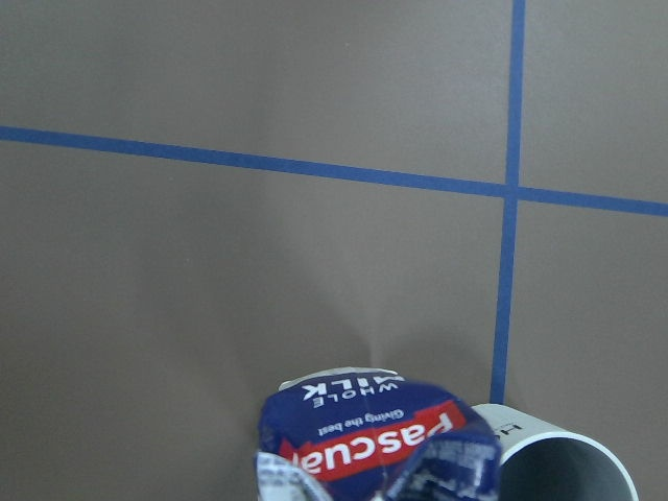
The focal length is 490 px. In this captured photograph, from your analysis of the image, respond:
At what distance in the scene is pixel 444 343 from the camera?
0.342 metres

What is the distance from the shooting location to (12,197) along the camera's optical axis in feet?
1.105

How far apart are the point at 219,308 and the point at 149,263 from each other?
5.8cm

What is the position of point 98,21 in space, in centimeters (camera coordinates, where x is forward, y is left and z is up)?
(35.5, 17.3, 17.0)

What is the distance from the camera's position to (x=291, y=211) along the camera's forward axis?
347 millimetres

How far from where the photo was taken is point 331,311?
1.115 ft

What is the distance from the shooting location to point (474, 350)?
34.2 centimetres

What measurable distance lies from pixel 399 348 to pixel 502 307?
8.0 cm

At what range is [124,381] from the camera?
12.87 inches

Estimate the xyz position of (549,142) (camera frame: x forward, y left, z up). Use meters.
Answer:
(0.363, -0.161, 0.083)

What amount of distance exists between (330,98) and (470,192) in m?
0.124

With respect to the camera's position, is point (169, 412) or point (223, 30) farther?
point (223, 30)

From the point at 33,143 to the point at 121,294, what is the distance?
0.411ft

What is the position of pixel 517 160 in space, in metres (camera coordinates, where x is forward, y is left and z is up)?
(0.360, -0.135, 0.069)

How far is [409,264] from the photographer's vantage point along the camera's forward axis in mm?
347

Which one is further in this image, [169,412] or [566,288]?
[566,288]

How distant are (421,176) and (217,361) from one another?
0.638ft

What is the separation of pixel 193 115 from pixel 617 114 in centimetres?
31.8

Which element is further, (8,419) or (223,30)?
(223,30)

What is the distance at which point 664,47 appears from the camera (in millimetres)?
378

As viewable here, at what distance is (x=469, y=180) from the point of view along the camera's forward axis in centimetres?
35.7
